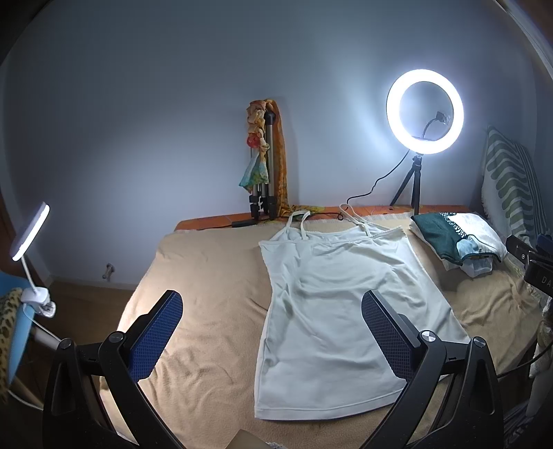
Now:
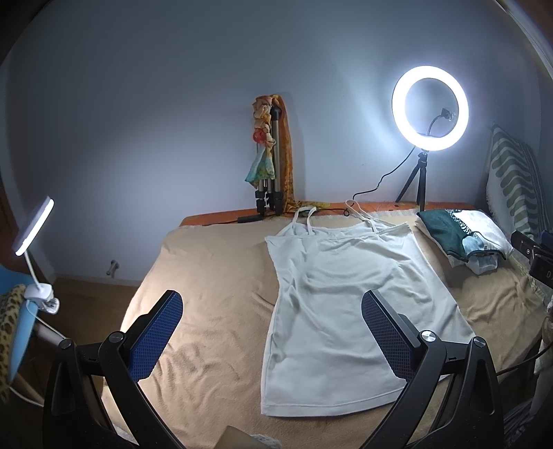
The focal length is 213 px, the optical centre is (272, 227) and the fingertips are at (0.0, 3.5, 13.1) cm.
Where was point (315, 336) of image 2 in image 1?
[308, 340]
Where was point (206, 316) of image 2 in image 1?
[201, 321]
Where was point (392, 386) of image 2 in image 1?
[387, 389]
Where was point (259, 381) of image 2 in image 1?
[252, 386]
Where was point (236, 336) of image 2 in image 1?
[231, 341]
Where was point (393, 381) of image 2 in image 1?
[388, 384]
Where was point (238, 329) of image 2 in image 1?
[232, 334]
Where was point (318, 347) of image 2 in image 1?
[311, 352]
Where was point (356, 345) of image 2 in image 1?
[350, 349]
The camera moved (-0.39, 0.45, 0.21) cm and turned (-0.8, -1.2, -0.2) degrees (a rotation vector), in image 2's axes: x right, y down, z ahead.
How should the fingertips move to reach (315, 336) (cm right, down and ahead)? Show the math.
Same point in image 1: (308, 340)
Lens distortion: too large to triangulate
Depth by eye ~ 27.6 cm
Right of the camera ~ 6.3 cm
Down from the camera ~ 15.8 cm
From the fingertips = (right, down, depth) - fingertips = (6.3, 15.8, 27.6) - (0.0, 3.5, 13.1) = (6.3, 12.3, 14.5) cm
Would the fingertips close on that exact spot? no
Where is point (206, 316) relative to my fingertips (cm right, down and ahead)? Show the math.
Same point in image 1: (201, 321)
Lens distortion: too large to triangulate
Depth by eye ~ 32.0 cm
Right of the camera ~ -10.9 cm
Down from the camera ~ 14.8 cm
From the fingertips = (right, down, depth) - fingertips = (-10.9, 14.8, 32.0) - (0.0, 3.5, 13.1) = (-10.9, 11.3, 18.9) cm
Would the fingertips close on that exact spot? no
